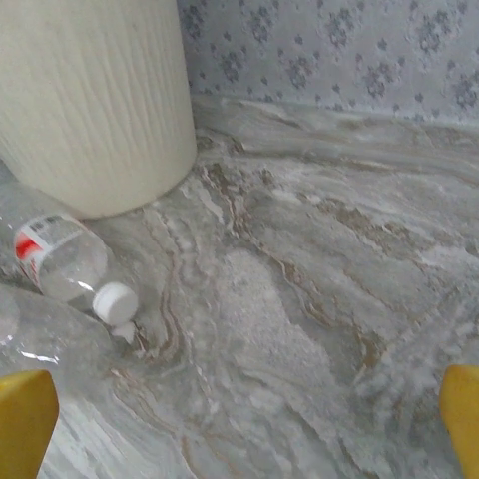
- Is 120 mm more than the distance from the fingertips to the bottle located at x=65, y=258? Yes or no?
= no
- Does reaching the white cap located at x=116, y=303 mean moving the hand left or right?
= left
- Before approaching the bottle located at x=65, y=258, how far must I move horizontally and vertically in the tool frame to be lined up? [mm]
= left by 148 and down by 79
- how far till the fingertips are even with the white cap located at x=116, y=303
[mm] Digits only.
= 179
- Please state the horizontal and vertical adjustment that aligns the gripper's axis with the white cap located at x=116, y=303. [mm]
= left by 99 and down by 99
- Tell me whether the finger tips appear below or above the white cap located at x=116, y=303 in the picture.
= below
